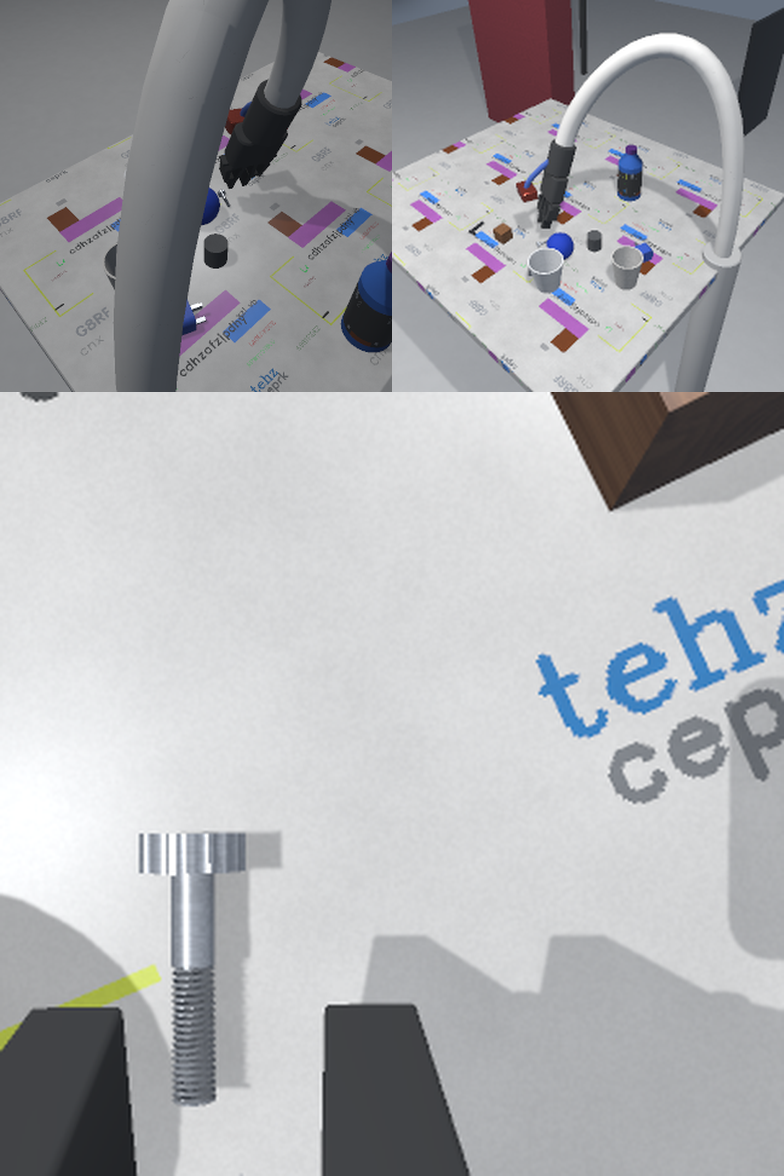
The bolt near (192,946) is at a depth of 12.8 centimetres.
The range from the camera to the spot at (465,936) is 13.8 centimetres.
The camera sees the spot at (19,938) at a depth of 13.9 centimetres.
The actual distance between the spot at (564,658) and the bolt near (192,946) is close to 6.5 centimetres.
